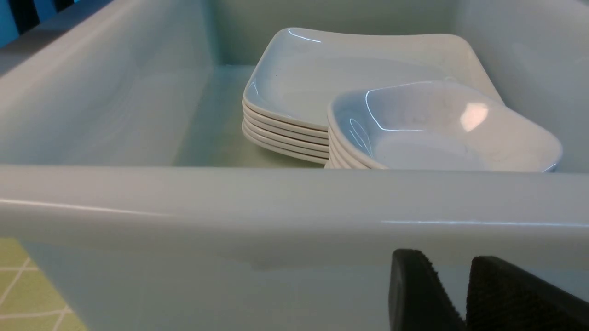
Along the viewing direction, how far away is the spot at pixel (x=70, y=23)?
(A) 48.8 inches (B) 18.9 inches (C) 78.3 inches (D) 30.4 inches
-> D
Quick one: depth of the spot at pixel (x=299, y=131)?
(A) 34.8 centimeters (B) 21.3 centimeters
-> A
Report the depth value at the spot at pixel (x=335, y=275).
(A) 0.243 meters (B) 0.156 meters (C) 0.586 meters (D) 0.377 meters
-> B
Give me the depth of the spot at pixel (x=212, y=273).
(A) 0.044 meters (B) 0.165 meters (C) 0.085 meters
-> B
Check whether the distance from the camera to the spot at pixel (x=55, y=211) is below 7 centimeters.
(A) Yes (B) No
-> B
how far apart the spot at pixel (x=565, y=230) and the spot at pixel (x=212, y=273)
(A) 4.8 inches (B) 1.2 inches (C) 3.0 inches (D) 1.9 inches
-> A
